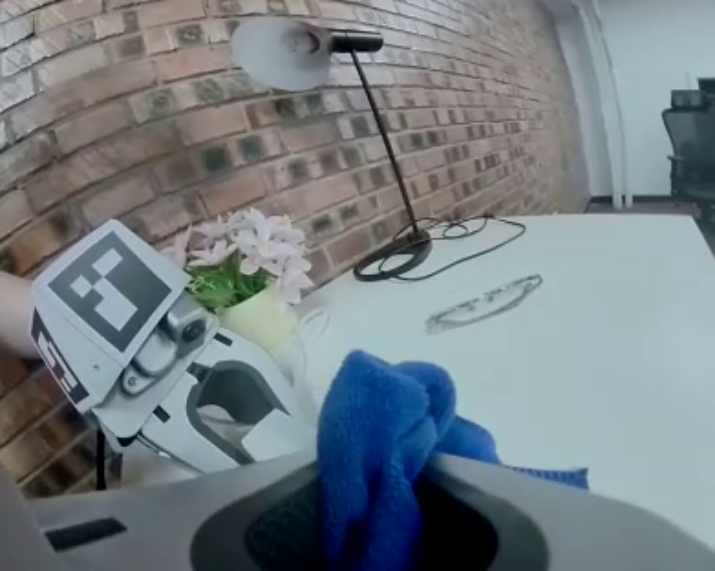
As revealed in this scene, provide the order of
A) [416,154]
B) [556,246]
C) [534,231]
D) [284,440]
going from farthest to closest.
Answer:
[416,154] → [534,231] → [556,246] → [284,440]

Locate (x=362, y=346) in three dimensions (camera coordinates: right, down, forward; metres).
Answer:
(0.006, 0.070, 0.307)

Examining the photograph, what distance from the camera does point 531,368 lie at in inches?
7.36

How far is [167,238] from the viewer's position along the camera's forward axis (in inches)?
15.18

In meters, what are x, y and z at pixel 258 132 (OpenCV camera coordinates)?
(-0.180, -0.276, 0.458)

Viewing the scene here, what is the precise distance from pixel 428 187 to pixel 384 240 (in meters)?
0.236

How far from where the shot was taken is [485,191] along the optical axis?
956mm

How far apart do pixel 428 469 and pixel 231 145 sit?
52.4cm

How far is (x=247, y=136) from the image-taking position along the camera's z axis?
0.446m

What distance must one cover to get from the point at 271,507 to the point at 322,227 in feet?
1.743

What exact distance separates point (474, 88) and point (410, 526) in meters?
1.247

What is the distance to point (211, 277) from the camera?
1.178ft

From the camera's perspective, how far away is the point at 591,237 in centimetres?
35.0

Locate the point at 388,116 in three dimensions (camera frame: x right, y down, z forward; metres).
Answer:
(0.073, -0.428, 0.638)

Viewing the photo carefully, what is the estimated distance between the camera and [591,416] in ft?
0.423

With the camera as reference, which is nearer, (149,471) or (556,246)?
(149,471)

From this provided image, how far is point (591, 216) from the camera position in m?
0.421

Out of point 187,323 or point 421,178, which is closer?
point 187,323

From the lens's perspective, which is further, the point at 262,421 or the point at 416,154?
the point at 416,154

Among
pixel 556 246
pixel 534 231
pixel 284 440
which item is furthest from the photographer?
pixel 534 231

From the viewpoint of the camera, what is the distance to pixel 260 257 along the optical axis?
12.92 inches

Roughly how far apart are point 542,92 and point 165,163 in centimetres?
218.0

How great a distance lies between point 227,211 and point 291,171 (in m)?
0.145
